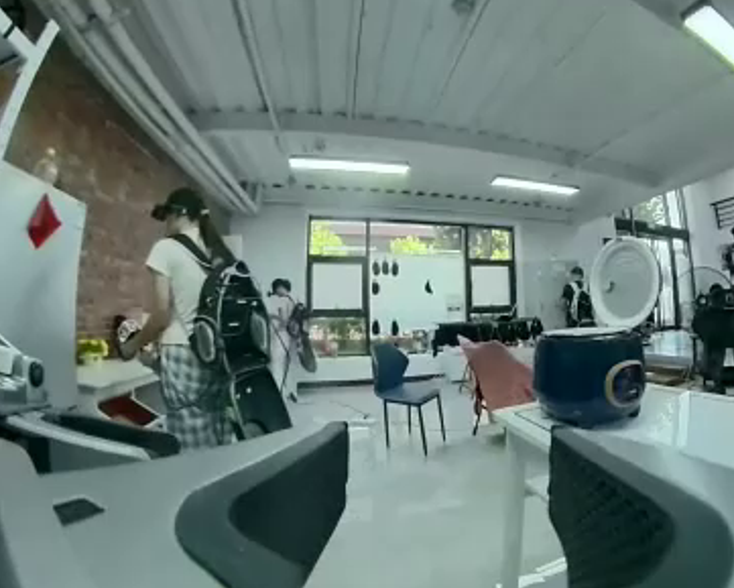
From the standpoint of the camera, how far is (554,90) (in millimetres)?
1896

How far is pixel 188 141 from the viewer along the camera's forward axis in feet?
7.922

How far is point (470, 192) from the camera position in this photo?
167.04 inches

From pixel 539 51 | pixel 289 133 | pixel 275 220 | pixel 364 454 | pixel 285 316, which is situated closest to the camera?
pixel 539 51

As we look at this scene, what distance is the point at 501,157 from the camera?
302.2cm

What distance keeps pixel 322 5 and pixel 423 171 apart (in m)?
2.434

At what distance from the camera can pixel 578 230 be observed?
4.486 m

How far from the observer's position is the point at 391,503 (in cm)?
159.8

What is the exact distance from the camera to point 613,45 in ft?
4.178

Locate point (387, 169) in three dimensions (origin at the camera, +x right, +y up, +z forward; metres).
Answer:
(0.171, 1.243, 2.961)

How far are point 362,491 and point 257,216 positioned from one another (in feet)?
12.623

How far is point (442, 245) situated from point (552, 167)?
6.792 ft

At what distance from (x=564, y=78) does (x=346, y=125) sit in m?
1.935

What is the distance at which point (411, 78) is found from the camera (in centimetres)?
206.1

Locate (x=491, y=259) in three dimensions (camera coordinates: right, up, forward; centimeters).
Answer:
(194.9, 54.3, 457.2)

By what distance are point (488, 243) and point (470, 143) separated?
7.249ft

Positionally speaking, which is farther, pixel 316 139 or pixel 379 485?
pixel 316 139

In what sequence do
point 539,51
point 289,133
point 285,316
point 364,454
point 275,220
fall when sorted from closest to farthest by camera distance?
point 539,51 → point 364,454 → point 289,133 → point 285,316 → point 275,220

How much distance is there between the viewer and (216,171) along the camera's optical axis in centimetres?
302.9

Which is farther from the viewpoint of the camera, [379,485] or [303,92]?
[303,92]

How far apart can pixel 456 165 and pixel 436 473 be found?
319.0 cm

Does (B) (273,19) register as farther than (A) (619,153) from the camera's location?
No

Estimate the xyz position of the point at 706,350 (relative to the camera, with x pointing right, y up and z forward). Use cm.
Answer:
(272.7, -54.2, 155.8)
